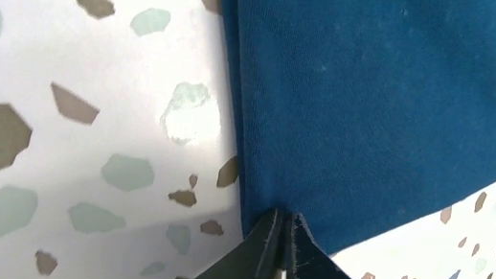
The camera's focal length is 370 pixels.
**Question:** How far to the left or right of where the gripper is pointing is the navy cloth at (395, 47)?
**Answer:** 47 mm right

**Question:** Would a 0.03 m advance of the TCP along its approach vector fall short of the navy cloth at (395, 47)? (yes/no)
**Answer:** yes

